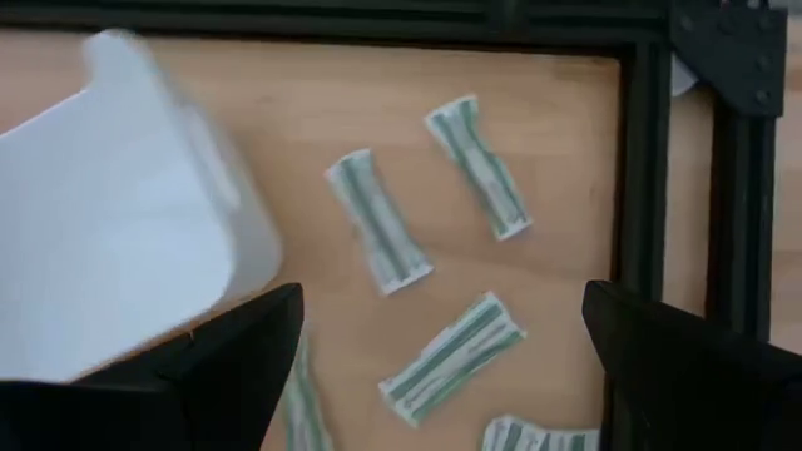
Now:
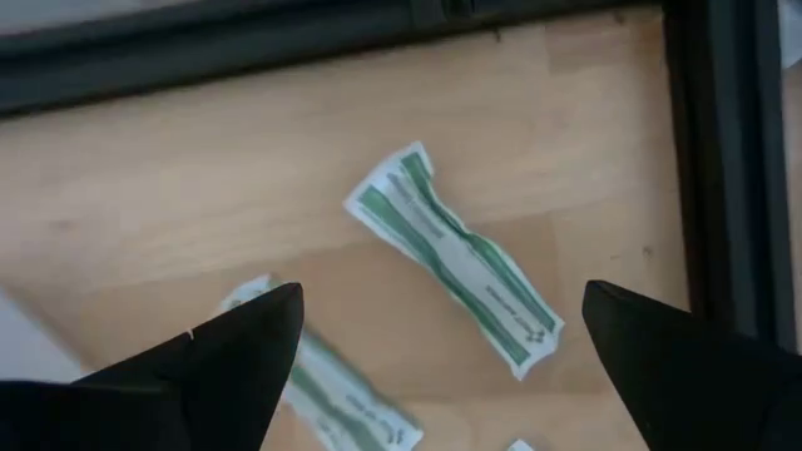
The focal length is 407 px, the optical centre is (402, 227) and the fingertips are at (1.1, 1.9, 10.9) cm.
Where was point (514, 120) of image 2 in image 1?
[527, 100]
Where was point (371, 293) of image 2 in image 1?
[424, 174]
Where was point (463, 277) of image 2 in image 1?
[479, 174]
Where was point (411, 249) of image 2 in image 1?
[453, 153]
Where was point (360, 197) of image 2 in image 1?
[432, 117]
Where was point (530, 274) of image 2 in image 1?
[519, 186]
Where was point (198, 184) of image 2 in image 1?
[345, 93]
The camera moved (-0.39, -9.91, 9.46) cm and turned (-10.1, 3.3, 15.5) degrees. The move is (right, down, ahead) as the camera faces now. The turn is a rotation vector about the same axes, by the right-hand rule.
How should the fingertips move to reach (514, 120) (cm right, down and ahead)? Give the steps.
In image 1: (527, 100)
Lens distortion: small
With the camera's turn undone = (527, 100) rotated by (10.1, -3.3, -15.5) degrees = (460, -10)
Disparity in y = -10 - 120 = -130 px
Pixels from centre = -10 - 227 = -237 px
Depth = (focal length · move down - pixels from centre · move ahead) / disparity = (407 · (-9.91) - (-237) · 9.46) / (-130) = (-4033.37 - (-2242.02)) / (-130) = -1791.35 / (-130) = 13.8 cm
Right of the camera = (x - centre x) · depth / focal length = (514 - 402) · 13.8 / 407 = 3.8 cm
Down from the camera = (y - centre y) · depth / focal length = (120 - 227) · 13.8 / 407 = -3.6 cm
From the fingertips = (right, down, depth) - fingertips = (3.8, -3.6, 13.8) - (1.1, 1.9, 10.9) = (2.7, -5.5, 2.9) cm
If I closed now, would that point be between the fingertips? no
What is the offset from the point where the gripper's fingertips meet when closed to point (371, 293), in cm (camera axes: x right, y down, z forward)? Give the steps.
In image 1: (424, 174)
Lens distortion: small
With the camera's turn undone = (424, 174) rotated by (10.1, -3.3, -15.5) degrees = (376, 98)
Disparity in y = 98 - 293 = -195 px
Pixels from centre = 98 - 227 = -129 px
Depth = (focal length · move down - pixels from centre · move ahead) / disparity = (407 · (-9.91) - (-129) · 9.46) / (-195) = (-4033.37 - (-1220.34)) / (-195) = -2813.03 / (-195) = 14.4 cm
Right of the camera = (x - centre x) · depth / focal length = (371 - 402) · 14.4 / 407 = -1.1 cm
Down from the camera = (y - centre y) · depth / focal length = (293 - 227) · 14.4 / 407 = 2.3 cm
From the fingertips = (right, down, depth) - fingertips = (-1.1, 2.3, 14.4) - (1.1, 1.9, 10.9) = (-2.2, 0.4, 3.5) cm
If I closed now, would that point be between the fingertips? no
